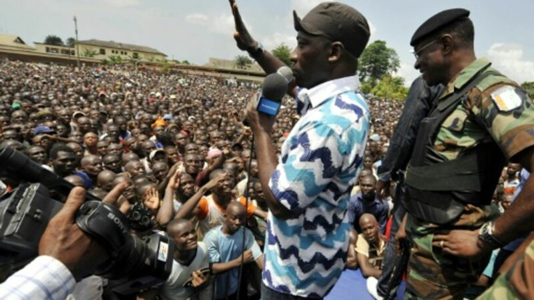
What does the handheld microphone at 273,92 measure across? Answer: I'd estimate 7 centimeters.
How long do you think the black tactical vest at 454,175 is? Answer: Estimated 49 centimeters.
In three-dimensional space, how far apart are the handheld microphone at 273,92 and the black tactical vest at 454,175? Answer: Around 61 centimeters.
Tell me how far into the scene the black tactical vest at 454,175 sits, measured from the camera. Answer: The camera is 145 centimeters from the black tactical vest at 454,175.
